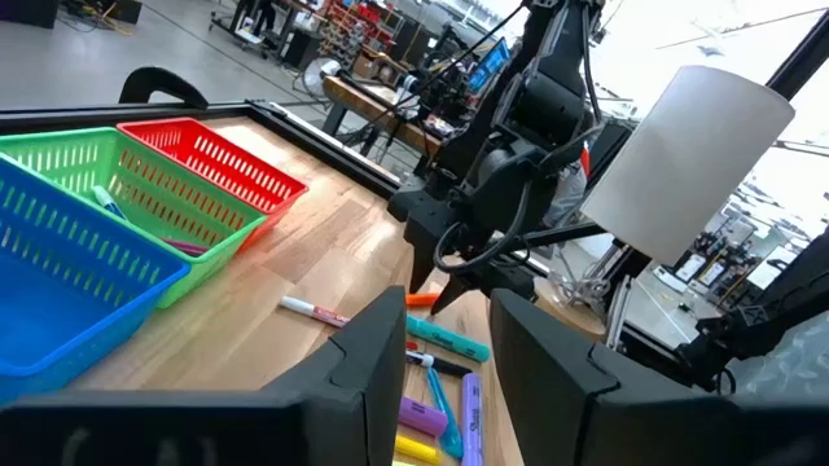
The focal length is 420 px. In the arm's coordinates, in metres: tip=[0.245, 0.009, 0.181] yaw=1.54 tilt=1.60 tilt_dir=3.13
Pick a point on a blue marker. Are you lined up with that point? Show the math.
Blue marker: at (450, 439)
Going straight down, the gripper lands: below the image
Gap right in the image ≈ 0.114 m
Gap up in the image ≈ 0.166 m
Image right, in the arm's axes = (cos(yaw), sin(yaw)) = (cos(1.54), sin(1.54)) = (0.031, 1.000)
Image up, in the arm's axes = (-sin(yaw), cos(yaw)) = (-1.000, 0.031)
Move = gap right × image right + gap up × image up = 0.114 × (0.031, 1.000) + 0.166 × (-1.000, 0.031) = (-0.162, 0.119) m
New position = tip + move = (0.245, 0.009) + (-0.162, 0.119) = (0.083, 0.128) m
Distance to move = √((-0.162)² + 0.119²) = 0.201 m
Lined up (within 0.02 m)? 0.201 ≥ 0.02, so no
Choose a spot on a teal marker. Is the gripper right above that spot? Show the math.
Teal marker: at (421, 329)
Going straight down, the gripper lands: below the image
Gap right in the image ≈ 0.082 m
Gap up in the image ≈ 0.290 m
Image right, in the arm's axes = (cos(yaw), sin(yaw)) = (cos(1.54), sin(1.54)) = (0.031, 1.000)
Image up, in the arm's axes = (-sin(yaw), cos(yaw)) = (-1.000, 0.031)
Move = gap right × image right + gap up × image up = 0.082 × (0.031, 1.000) + 0.290 × (-1.000, 0.031) = (-0.287, 0.091) m
New position = tip + move = (0.245, 0.009) + (-0.287, 0.091) = (-0.042, 0.100) m
Distance to move = √((-0.287)² + 0.091²) = 0.301 m
Lined up (within 0.02 m)? 0.301 ≥ 0.02, so no
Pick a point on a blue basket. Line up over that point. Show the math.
Blue basket: at (87, 276)
Going straight down, the gripper lands: below the image
Gap right in the image ≈ -0.166 m
Gap up in the image ≈ 0.148 m
Image right, in the arm's axes = (cos(yaw), sin(yaw)) = (cos(1.54), sin(1.54)) = (0.031, 1.000)
Image up, in the arm's axes = (-sin(yaw), cos(yaw)) = (-1.000, 0.031)
Move = gap right × image right + gap up × image up = -0.166 × (0.031, 1.000) + 0.148 × (-1.000, 0.031) = (-0.153, -0.161) m
New position = tip + move = (0.245, 0.009) + (-0.153, -0.161) = (0.092, -0.152) m
Distance to move = √((-0.153)² + (-0.161)²) = 0.222 m
Lined up to begin with (within 0.02 m)? 0.222 ≥ 0.02, so no
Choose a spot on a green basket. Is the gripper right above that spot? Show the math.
Green basket: at (176, 207)
Going straight down, the gripper lands: below the image
Gap right in the image ≈ -0.174 m
Gap up in the image ≈ 0.258 m
Image right, in the arm's axes = (cos(yaw), sin(yaw)) = (cos(1.54), sin(1.54)) = (0.031, 1.000)
Image up, in the arm's axes = (-sin(yaw), cos(yaw)) = (-1.000, 0.031)
Move = gap right × image right + gap up × image up = -0.174 × (0.031, 1.000) + 0.258 × (-1.000, 0.031) = (-0.263, -0.166) m
New position = tip + move = (0.245, 0.009) + (-0.263, -0.166) = (-0.018, -0.157) m
Distance to move = √((-0.263)² + (-0.166)²) = 0.311 m
Lined up (within 0.02 m)? 0.311 ≥ 0.02, so no
